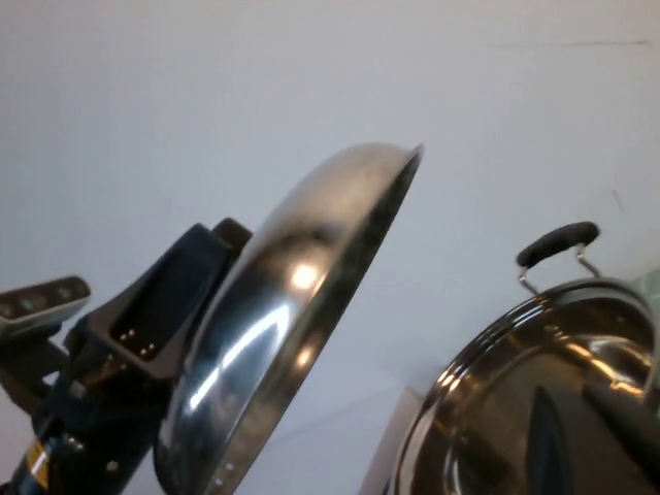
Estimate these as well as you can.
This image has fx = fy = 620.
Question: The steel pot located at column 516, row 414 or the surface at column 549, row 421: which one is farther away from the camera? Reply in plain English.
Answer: The steel pot located at column 516, row 414, by depth.

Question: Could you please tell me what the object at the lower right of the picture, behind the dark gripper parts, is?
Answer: It is a shiny metal pan or pot with a looped handle on its rim.

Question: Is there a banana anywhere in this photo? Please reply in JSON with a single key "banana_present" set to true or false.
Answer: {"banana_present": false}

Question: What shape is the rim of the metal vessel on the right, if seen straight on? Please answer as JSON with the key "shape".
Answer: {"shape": "round"}

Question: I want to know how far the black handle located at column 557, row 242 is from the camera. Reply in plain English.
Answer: That's 50.1 cm.

